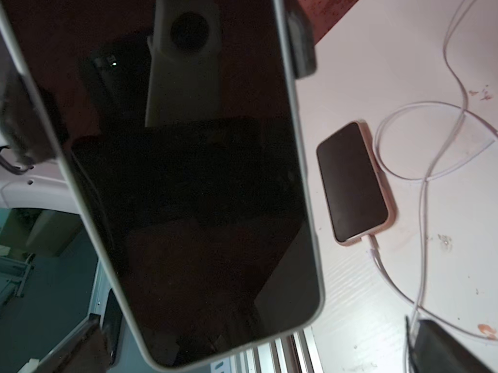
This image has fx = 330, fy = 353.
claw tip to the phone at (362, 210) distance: 30.2 centimeters
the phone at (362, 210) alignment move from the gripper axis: right by 12.1 centimeters; down by 13.1 centimeters
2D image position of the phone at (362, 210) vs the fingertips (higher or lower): higher
